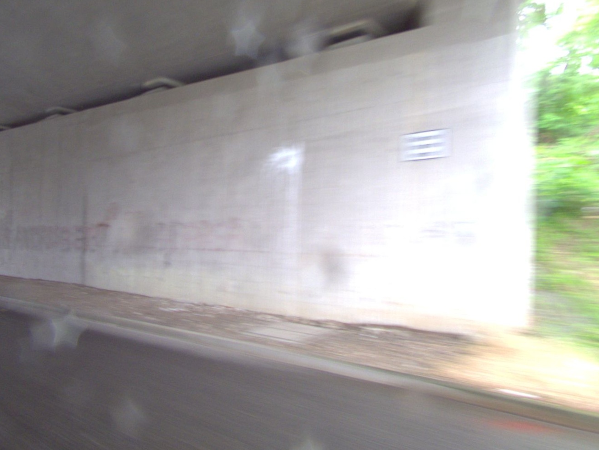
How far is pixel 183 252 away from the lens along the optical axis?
1028cm

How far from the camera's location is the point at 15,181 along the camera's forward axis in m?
15.7

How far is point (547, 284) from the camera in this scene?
7274 mm

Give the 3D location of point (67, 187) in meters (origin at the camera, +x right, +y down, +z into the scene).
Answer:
(-7.21, -1.13, 13.48)

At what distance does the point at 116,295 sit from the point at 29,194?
668 cm

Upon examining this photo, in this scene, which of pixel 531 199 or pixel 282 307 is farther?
pixel 282 307

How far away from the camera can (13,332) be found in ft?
51.0

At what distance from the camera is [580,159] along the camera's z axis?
9.54 m

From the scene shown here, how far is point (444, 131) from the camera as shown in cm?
711

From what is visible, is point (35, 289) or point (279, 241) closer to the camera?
point (279, 241)

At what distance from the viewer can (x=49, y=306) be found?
9.07 metres

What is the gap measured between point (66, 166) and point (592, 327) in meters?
13.5

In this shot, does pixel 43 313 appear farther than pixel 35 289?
No

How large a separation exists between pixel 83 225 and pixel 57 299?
2934 millimetres

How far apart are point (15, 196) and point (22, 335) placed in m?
4.94

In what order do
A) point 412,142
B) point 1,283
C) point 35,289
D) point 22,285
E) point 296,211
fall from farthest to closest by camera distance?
1. point 1,283
2. point 22,285
3. point 35,289
4. point 296,211
5. point 412,142

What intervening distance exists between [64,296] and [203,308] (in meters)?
4.28

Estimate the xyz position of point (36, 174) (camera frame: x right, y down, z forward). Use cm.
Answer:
(-905, -171, 1480)

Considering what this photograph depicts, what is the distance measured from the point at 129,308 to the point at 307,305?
3.84 m

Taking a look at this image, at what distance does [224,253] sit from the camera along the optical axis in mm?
9526

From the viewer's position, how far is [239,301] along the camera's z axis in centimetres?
924

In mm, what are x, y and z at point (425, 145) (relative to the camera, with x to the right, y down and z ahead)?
(1892, -1171, 7242)

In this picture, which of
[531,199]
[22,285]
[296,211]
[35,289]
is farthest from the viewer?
[22,285]
